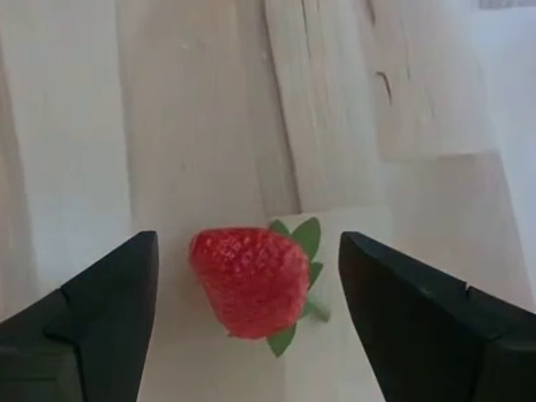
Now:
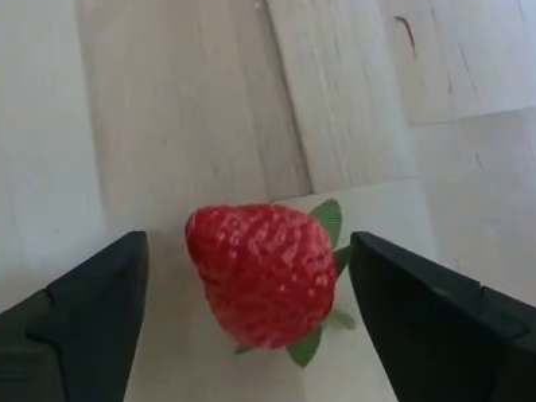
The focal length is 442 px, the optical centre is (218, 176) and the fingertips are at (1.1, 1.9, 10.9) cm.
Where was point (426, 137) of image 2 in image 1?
[396, 171]
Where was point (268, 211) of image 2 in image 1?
[257, 235]
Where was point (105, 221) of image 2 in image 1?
[133, 225]
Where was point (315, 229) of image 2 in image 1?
[294, 249]
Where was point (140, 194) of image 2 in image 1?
[162, 206]
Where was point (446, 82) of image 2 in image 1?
[414, 127]
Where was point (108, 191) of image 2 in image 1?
[136, 202]
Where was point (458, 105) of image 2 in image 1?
[423, 146]
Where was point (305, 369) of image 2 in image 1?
[279, 357]
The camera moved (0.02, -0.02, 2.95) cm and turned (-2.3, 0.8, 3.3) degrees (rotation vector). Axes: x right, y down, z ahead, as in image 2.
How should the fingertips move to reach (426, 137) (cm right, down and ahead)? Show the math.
In image 1: (396, 171)
Lens distortion: small
Without the rotation = (396, 171) rotated by (2.3, -0.8, -3.3) degrees = (388, 143)
Shift in x = 388 - 426 = -38 px
Pixels from centre = 388 - 218 = 170 px
Depth = (focal length * move right - pixels from centre * move ahead) / shift = (442 * 0.02 - 170 * 2.95) / (-38) = (8.84 - 501.5) / (-38) = -492.66 / (-38) = 13.0 cm
Right of the camera = (x - centre x) * depth / focal length = (426 - 218) * 13.0 / 442 = 6.1 cm
Down from the camera = (y - centre y) * depth / focal length = (137 - 176) * 13.0 / 442 = -1.1 cm
From the fingertips = (right, down, depth) - fingertips = (6.1, -1.1, 13.0) - (1.1, 1.9, 10.9) = (5.0, -3.0, 2.1) cm
Would the fingertips close on that exact spot? no
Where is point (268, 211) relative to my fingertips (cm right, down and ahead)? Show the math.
In image 1: (257, 235)
Lens distortion: too large to triangulate
Depth: about 9.9 cm
Right of the camera = (x - centre x) * depth / focal length = (268 - 218) * 9.9 / 442 = 1.1 cm
Down from the camera = (y - centre y) * depth / focal length = (211 - 176) * 9.9 / 442 = 0.8 cm
From the fingertips = (right, down, depth) - fingertips = (1.1, 0.8, 9.9) - (1.1, 1.9, 10.9) = (0.0, -1.1, -1.0) cm
Would the fingertips close on that exact spot? maybe
